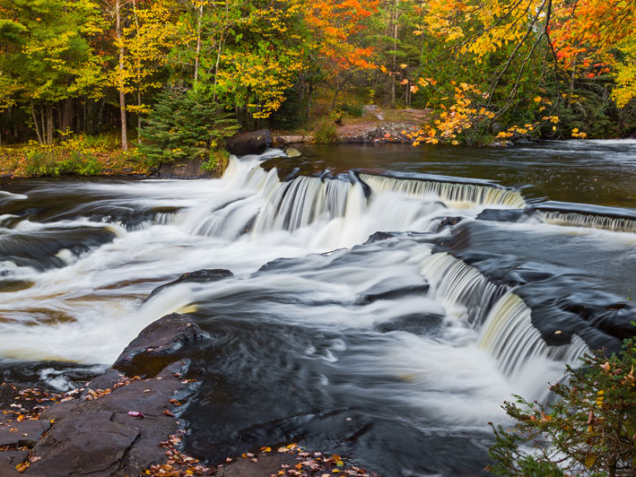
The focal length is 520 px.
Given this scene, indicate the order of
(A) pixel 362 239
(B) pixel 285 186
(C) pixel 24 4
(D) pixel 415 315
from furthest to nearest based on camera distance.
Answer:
(C) pixel 24 4 → (B) pixel 285 186 → (A) pixel 362 239 → (D) pixel 415 315

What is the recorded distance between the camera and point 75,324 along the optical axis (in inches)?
300

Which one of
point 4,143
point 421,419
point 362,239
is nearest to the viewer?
point 421,419

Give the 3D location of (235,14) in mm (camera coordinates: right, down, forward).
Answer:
(-2962, -8096, 19016)

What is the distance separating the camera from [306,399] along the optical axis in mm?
5285

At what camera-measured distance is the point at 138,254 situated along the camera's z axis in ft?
36.3

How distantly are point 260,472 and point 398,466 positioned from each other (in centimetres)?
113

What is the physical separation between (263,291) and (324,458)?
433 centimetres

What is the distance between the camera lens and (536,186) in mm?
11770

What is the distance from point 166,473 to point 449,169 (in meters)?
12.2

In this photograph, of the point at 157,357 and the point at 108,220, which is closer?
the point at 157,357

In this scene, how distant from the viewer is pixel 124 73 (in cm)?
1817

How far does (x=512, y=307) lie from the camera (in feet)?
20.0

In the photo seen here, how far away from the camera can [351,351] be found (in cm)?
646

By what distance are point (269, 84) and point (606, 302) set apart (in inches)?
637

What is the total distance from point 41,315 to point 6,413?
3426 mm

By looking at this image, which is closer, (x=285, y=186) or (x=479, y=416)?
(x=479, y=416)

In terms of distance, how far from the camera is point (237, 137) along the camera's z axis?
19.2 meters

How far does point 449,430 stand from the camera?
4808 millimetres

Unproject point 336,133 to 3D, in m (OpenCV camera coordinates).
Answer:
(0.87, -4.76, 23.43)

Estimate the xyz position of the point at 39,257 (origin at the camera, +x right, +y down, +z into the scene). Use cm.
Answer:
(-523, 36, 1018)

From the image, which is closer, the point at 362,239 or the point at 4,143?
the point at 362,239

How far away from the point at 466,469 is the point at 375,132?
21.0 meters
